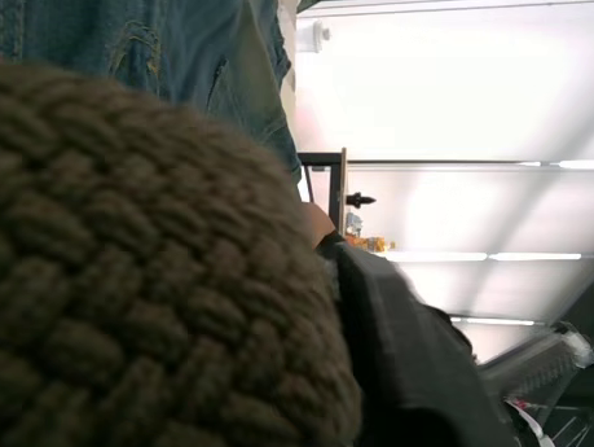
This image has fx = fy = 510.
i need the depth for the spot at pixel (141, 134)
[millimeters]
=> Seen from the camera, the spot at pixel (141, 134) lies at a depth of 60 millimeters.
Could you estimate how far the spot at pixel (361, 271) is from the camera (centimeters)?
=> Relative to the camera, the spot at pixel (361, 271) sits at a depth of 7.8 centimeters.
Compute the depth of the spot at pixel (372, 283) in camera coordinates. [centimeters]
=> Looking through the camera, the spot at pixel (372, 283) is about 7.6 centimeters away.
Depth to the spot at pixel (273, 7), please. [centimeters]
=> Seen from the camera, the spot at pixel (273, 7) lies at a depth of 49.1 centimeters.
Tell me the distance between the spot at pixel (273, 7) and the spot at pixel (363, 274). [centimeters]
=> The distance from the spot at pixel (273, 7) to the spot at pixel (363, 274) is 46.8 centimeters.
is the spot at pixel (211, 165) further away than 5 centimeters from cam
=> yes
